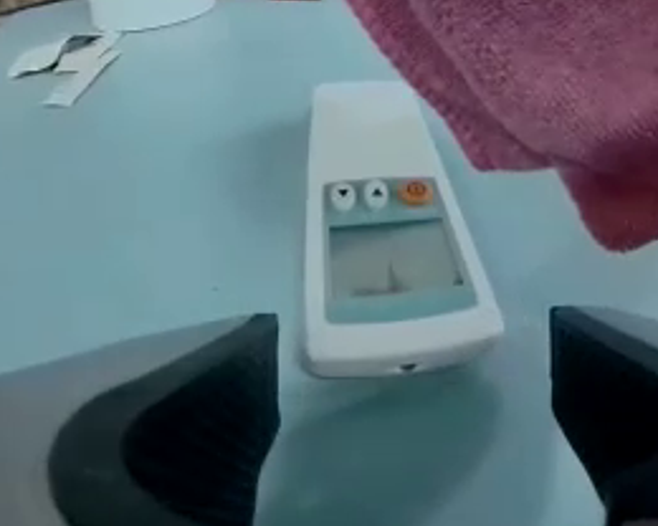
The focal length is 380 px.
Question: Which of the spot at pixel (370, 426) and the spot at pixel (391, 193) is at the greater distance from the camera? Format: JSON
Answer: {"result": "spot at pixel (391, 193)"}

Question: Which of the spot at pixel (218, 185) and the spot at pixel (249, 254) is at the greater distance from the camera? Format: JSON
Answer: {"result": "spot at pixel (218, 185)"}

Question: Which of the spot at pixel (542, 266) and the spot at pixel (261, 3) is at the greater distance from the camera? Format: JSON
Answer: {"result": "spot at pixel (261, 3)"}

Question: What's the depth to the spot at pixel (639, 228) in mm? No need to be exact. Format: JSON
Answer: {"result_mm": 78}

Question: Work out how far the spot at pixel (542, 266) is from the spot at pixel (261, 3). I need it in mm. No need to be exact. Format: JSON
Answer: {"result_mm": 407}

